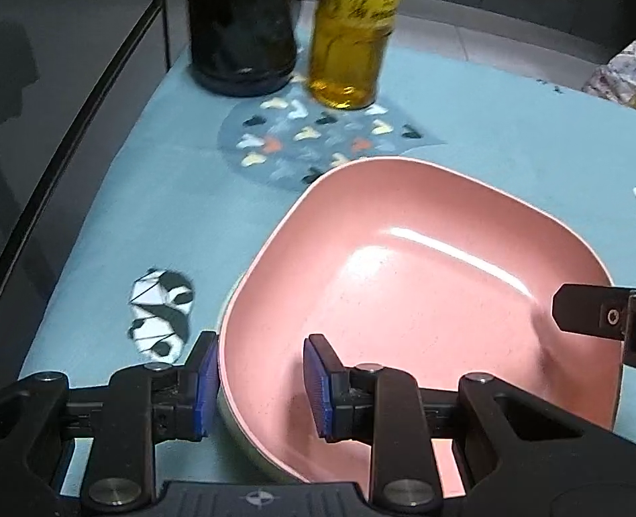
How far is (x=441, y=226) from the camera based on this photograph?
212 millimetres

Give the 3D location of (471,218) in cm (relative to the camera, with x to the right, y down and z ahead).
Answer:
(6.6, -1.6, 20.8)

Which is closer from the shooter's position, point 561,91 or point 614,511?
point 614,511

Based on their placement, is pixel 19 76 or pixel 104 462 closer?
pixel 104 462

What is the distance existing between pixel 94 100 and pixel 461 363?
18.28 inches

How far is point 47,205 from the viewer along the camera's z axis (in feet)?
1.348

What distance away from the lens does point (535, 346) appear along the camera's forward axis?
0.193 metres

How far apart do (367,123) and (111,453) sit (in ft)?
1.022

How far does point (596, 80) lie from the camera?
1.302 meters

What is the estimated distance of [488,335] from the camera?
19.6cm

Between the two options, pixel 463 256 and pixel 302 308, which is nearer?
pixel 302 308

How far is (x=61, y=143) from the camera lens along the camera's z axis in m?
0.425

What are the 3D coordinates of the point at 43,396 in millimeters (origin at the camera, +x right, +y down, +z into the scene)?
(-51, 27, 83)

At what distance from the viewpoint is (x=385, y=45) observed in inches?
12.65

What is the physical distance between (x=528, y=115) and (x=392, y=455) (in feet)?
1.249

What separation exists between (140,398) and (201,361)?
0.036m

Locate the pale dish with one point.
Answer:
(235,422)

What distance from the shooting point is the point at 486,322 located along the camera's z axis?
0.650 feet
